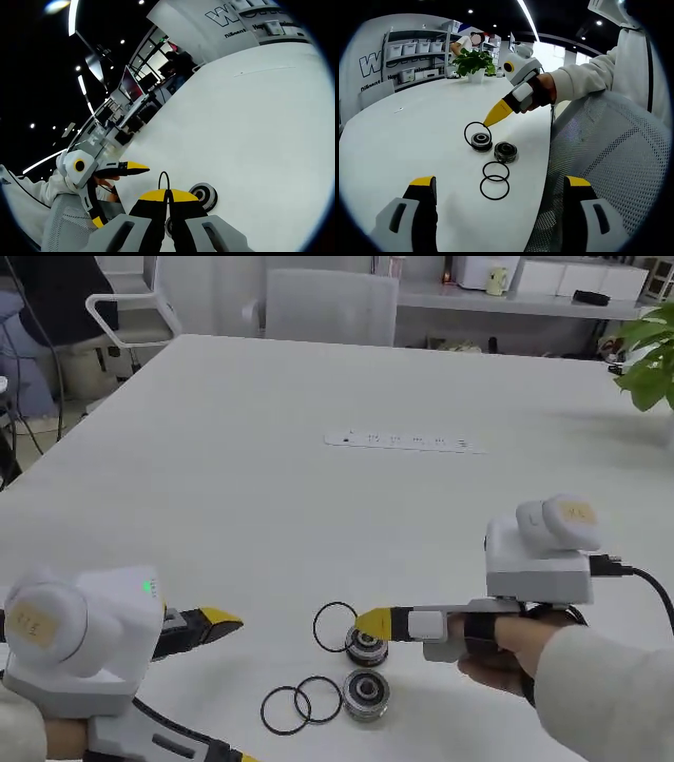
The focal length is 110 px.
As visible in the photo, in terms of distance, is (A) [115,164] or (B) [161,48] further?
(B) [161,48]

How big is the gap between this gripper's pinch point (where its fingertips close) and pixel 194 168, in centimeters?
8.2

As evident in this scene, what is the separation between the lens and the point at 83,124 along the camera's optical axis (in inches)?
146.62

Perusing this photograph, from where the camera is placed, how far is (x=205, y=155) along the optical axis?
198 millimetres

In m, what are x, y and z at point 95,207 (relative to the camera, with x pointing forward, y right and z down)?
(0.142, -0.140, 0.140)

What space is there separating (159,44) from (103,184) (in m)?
3.564

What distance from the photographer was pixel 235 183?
12.3 cm

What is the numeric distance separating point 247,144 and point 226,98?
0.183 meters

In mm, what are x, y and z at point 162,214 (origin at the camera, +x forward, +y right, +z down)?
(60, -4, 54)

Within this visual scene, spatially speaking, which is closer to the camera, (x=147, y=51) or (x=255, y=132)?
(x=255, y=132)

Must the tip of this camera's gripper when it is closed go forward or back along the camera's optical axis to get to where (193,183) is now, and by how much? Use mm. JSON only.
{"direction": "forward", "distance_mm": 47}

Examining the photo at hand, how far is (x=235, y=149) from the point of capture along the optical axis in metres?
0.162

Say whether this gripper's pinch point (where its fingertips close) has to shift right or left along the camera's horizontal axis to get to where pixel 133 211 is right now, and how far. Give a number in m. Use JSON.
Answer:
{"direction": "left", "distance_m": 0.028}

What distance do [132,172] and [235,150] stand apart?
201mm

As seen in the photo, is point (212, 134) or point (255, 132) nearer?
point (255, 132)

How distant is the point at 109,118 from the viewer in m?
3.242

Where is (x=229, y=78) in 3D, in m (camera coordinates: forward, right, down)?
(0.359, 0.246, -0.226)

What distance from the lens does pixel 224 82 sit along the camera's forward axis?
0.360m

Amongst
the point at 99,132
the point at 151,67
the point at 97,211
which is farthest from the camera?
the point at 99,132

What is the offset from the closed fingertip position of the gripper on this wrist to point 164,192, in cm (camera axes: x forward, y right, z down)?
(-3.3, -0.7, -0.7)

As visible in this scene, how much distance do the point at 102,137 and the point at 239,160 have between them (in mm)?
4845

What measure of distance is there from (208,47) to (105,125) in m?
3.548

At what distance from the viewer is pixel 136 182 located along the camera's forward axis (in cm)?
28.1

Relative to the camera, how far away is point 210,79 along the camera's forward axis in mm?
491

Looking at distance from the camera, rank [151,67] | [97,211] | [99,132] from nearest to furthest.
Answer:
[97,211]
[151,67]
[99,132]

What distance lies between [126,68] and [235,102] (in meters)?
0.632

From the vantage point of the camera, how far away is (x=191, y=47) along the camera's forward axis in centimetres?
167.7
